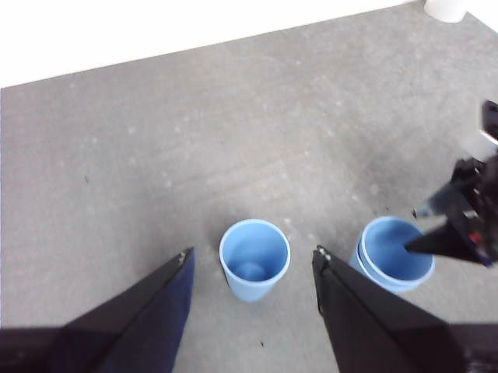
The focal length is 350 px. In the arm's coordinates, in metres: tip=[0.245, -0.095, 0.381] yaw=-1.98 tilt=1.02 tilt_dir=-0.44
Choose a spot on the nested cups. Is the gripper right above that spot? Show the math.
Nested cups: at (394, 252)
Where the gripper would land: below the picture
Error right in the picture ≈ 0.193 m
Error up in the picture ≈ 0.162 m
Picture right, in the arm's axes = (cos(yaw), sin(yaw)) = (cos(-1.98), sin(-1.98)) = (-0.398, -0.917)
Picture up, in the arm's axes = (-sin(yaw), cos(yaw)) = (0.917, -0.398)
Move = error right · picture right + error up · picture up = 0.193 · (-0.398, -0.917) + 0.162 · (0.917, -0.398) = (0.072, -0.241) m
Goal = tip + move = (0.245, -0.095) + (0.072, -0.241) = (0.317, -0.336) m
Distance to move = √(0.072² + (-0.241)²) = 0.252 m
Lined up (within 0.02 m)? 0.252 ≥ 0.02, so no
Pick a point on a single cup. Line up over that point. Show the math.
Single cup: at (255, 261)
Where the gripper would land: below the picture
Error right in the picture ≈ 0.018 m
Error up in the picture ≈ 0.175 m
Picture right, in the arm's axes = (cos(yaw), sin(yaw)) = (cos(-1.98), sin(-1.98)) = (-0.398, -0.917)
Picture up, in the arm's axes = (-sin(yaw), cos(yaw)) = (0.917, -0.398)
Move = error right · picture right + error up · picture up = 0.018 · (-0.398, -0.917) + 0.175 · (0.917, -0.398) = (0.153, -0.086) m
Goal = tip + move = (0.245, -0.095) + (0.153, -0.086) = (0.398, -0.181) m
Distance to move = √(0.153² + (-0.086)²) = 0.176 m
Lined up already (within 0.02 m)? 0.176 ≥ 0.02, so no
